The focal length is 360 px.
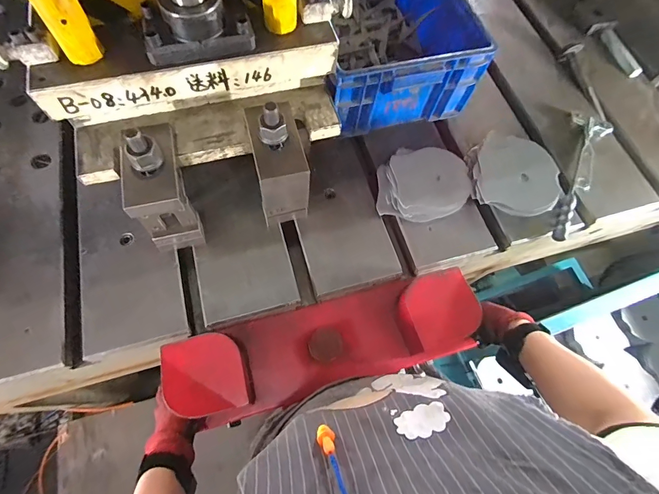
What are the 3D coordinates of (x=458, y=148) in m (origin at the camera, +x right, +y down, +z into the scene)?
(0.295, -0.226, 0.830)

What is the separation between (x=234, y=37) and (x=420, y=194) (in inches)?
16.36

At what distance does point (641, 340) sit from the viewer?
3.620ft

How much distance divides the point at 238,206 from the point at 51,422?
1533 millimetres

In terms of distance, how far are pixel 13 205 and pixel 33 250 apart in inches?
3.75

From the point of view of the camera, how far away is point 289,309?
0.653 meters

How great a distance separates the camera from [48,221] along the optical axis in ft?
2.181

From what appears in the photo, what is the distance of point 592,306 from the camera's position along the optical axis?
43.11 inches

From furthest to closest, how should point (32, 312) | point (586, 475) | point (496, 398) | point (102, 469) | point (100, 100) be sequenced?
point (102, 469), point (32, 312), point (100, 100), point (496, 398), point (586, 475)

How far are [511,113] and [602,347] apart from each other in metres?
0.736

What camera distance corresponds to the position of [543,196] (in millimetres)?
699

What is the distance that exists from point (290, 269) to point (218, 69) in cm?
35.6

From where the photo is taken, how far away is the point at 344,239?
69.8cm

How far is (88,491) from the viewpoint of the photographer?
117.9 cm

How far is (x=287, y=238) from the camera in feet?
2.287

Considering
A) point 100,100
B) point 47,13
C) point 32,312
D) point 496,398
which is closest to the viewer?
point 496,398

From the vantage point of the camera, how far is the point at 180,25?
1.560 ft

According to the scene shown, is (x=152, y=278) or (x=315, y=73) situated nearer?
(x=315, y=73)

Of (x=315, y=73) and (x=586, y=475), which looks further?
(x=315, y=73)

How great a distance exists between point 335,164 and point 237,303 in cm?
35.3

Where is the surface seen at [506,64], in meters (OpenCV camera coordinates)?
(0.452, -0.469, 0.929)

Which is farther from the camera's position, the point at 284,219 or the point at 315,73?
the point at 284,219

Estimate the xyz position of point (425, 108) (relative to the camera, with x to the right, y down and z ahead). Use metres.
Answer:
(0.211, -0.307, 0.796)
